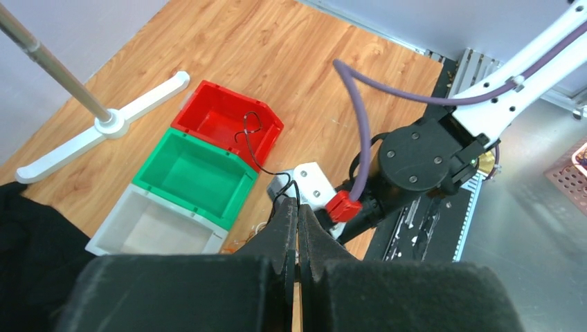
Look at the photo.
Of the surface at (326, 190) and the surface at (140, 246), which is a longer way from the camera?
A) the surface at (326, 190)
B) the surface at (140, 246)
B) the surface at (140, 246)
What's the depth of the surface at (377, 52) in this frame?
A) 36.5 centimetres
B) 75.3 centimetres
B) 75.3 centimetres
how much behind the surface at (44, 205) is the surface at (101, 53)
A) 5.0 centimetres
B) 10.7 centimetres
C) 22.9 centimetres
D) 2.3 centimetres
B) 10.7 centimetres
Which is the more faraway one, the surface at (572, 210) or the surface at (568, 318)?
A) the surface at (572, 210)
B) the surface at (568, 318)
A) the surface at (572, 210)
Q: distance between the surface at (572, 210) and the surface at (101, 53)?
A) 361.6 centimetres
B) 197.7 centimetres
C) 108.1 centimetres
C) 108.1 centimetres
